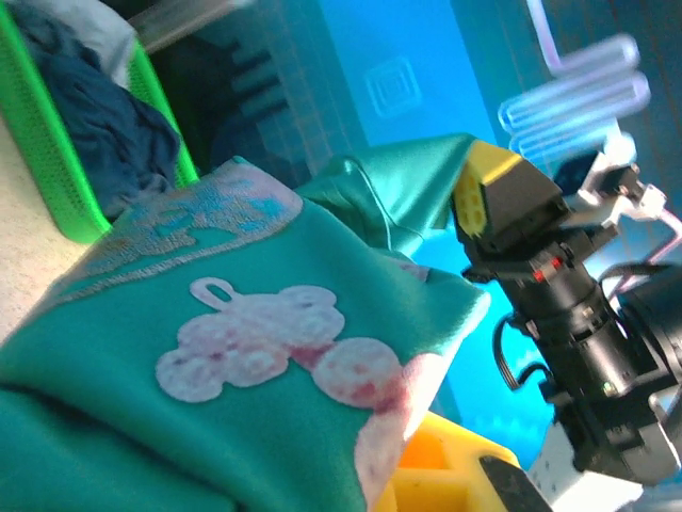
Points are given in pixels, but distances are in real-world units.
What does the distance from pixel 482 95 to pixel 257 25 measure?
0.390 metres

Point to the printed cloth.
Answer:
(246, 341)

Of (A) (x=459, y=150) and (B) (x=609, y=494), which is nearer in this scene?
(A) (x=459, y=150)

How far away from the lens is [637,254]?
0.657 meters

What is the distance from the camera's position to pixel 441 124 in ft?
2.128

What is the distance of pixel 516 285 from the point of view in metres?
0.286

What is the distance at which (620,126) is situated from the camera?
0.594 metres

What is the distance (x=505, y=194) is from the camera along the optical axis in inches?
10.58

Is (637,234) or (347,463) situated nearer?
(347,463)

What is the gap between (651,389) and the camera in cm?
28.5

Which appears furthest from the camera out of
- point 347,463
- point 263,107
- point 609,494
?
point 263,107

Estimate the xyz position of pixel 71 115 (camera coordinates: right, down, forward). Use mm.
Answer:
(-331, -172, 505)

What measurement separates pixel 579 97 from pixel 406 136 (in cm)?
25.4

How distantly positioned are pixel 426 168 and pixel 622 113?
1.626 feet

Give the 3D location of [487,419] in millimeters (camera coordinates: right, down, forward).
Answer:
(277, 310, 778)

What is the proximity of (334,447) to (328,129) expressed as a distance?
2.204 ft

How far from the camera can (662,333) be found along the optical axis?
26.7cm

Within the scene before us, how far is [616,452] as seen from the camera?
0.301m
